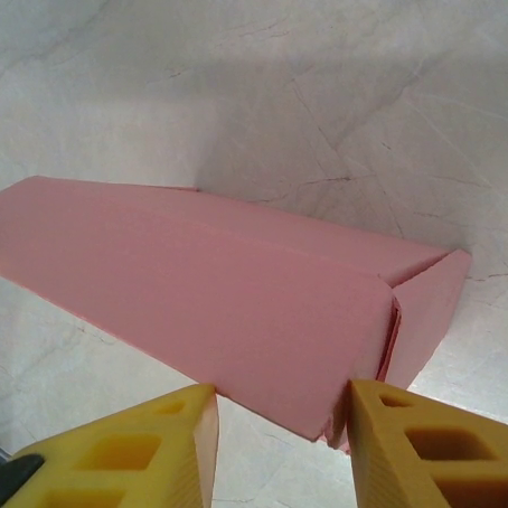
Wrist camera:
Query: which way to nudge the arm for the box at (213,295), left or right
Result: left
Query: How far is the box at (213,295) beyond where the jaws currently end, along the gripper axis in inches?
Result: 0.9
